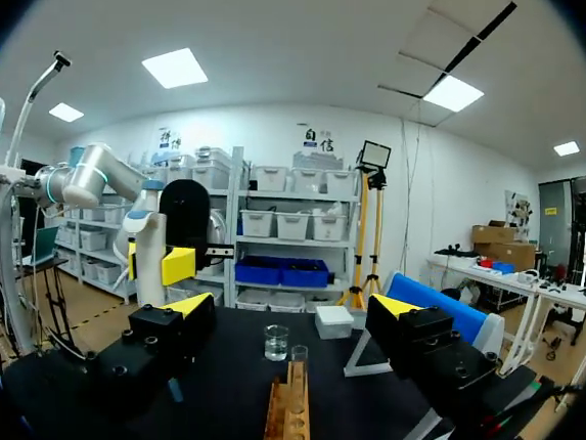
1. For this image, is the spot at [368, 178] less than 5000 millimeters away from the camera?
yes
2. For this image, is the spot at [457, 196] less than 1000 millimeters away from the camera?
no
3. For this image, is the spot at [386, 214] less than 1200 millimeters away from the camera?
no
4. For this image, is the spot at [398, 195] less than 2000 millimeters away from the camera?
no
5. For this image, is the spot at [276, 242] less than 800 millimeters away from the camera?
no
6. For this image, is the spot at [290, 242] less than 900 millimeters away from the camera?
no
